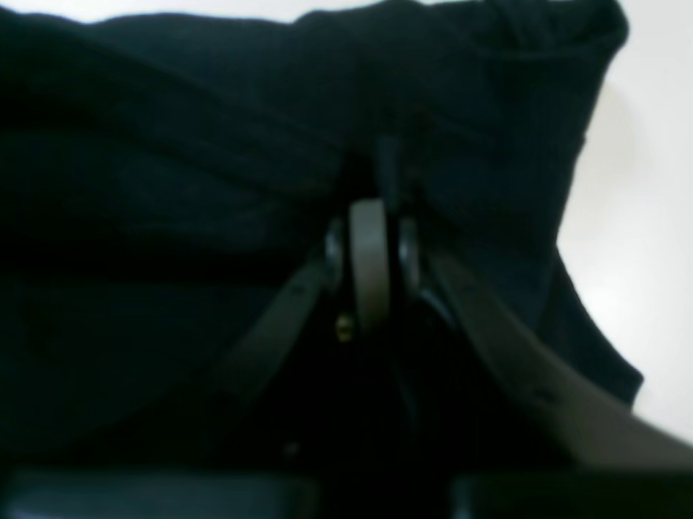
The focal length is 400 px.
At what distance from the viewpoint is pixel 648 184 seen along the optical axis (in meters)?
0.117

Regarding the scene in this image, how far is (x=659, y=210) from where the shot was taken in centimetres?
11.7

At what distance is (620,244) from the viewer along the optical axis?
0.117 metres

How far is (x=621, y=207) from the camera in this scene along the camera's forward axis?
0.118m

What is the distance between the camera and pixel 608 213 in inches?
4.64

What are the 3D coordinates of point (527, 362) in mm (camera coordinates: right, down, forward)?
(29, 17, 61)

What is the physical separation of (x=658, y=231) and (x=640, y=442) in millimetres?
101

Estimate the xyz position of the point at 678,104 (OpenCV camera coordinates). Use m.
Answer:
(0.108, -0.050, 0.117)

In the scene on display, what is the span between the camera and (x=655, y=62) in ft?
0.389

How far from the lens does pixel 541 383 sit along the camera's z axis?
0.184 feet

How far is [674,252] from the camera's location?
0.117m

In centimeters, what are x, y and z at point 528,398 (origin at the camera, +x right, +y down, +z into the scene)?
(2.6, 2.0, 5.4)

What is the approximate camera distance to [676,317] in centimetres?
11.7
